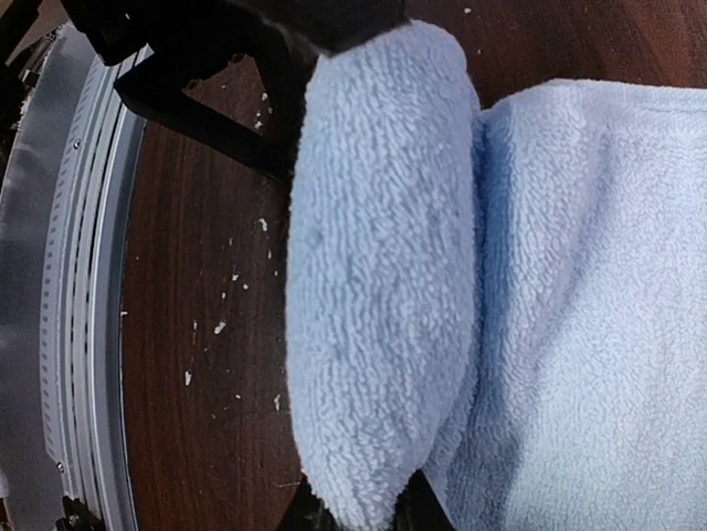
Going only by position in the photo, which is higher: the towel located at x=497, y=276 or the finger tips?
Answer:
The towel located at x=497, y=276.
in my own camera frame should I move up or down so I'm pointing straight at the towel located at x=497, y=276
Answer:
Up.
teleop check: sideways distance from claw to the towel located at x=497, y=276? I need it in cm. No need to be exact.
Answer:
Right: 3 cm.
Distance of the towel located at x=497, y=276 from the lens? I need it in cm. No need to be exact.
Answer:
9 cm.
